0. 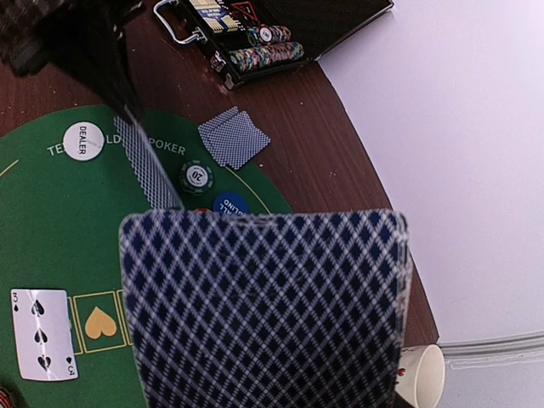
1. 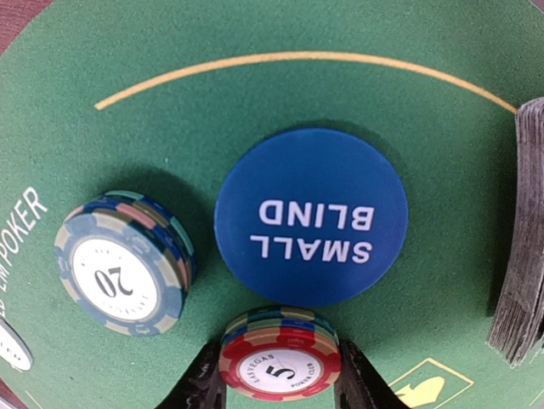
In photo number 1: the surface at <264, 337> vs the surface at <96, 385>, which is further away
The surface at <96, 385> is further away.

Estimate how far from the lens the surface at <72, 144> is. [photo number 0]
The depth is 25 cm.

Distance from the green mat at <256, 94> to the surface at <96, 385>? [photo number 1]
Around 15 cm, point to point.

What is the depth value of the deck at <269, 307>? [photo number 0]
5 cm from the camera.

